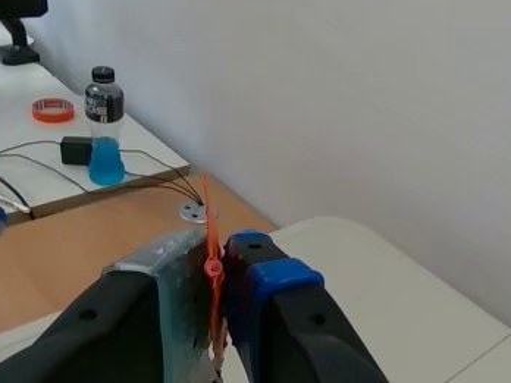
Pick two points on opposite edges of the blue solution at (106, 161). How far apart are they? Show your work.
Actual size ≈ 9.2 cm
Opposite edges: (106, 138), (106, 185)
Apparent size = 185 − 138 = 47 px
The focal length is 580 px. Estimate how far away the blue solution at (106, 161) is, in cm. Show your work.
Distance = focal length × actual size ÷ apparent size = 580 × 9.2 ÷ 47 = 113.5 cm
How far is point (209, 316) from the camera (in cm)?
13.1
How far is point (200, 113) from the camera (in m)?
1.19
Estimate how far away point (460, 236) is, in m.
0.79
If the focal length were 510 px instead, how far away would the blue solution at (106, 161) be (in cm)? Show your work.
Distance = focal length × actual size ÷ apparent size = 510 × 9.2 ÷ 47 = 99.8 cm
